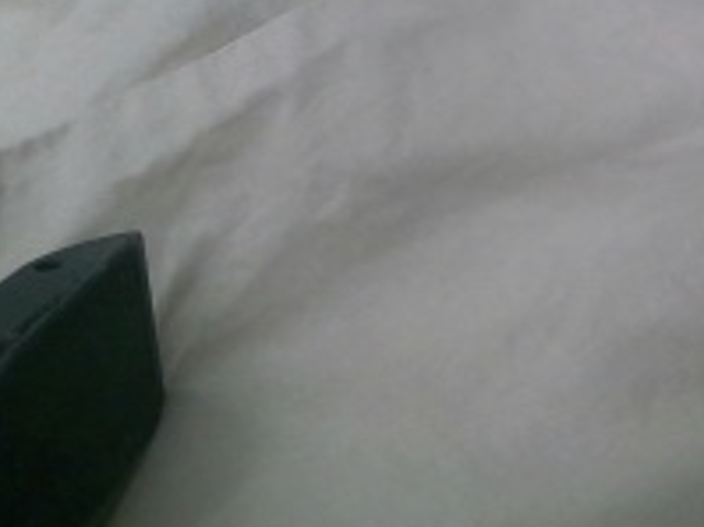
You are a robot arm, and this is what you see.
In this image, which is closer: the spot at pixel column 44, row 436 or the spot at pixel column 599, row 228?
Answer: the spot at pixel column 44, row 436
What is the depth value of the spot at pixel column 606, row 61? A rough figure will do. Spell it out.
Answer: eleven centimetres
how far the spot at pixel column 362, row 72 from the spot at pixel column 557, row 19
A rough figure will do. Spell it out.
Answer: three centimetres
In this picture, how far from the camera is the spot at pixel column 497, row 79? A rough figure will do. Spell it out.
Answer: eleven centimetres
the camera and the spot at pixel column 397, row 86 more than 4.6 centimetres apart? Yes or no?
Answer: yes
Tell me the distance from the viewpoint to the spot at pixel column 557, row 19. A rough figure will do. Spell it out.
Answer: eleven centimetres
